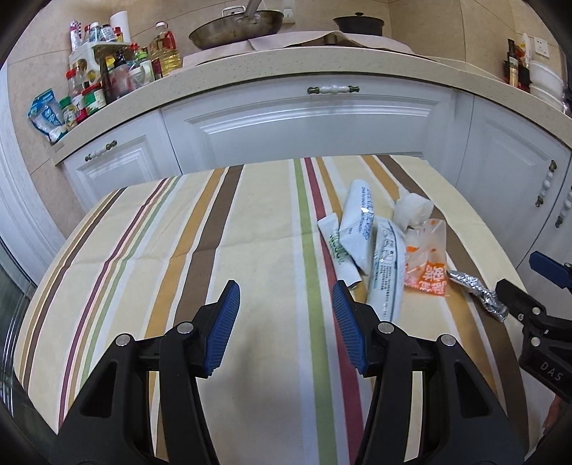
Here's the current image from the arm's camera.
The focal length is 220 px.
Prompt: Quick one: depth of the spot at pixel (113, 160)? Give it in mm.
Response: 421 millimetres, roughly.

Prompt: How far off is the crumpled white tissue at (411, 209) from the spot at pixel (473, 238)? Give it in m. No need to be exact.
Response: Approximately 0.10 metres.

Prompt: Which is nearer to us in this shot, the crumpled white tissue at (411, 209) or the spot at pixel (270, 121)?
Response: Should be the crumpled white tissue at (411, 209).

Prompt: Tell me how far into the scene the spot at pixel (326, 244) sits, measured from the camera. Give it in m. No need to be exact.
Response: It's roughly 0.23 metres from the lens.

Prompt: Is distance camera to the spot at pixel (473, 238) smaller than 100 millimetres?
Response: no

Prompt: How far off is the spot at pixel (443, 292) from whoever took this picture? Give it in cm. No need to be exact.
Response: Around 16 centimetres.

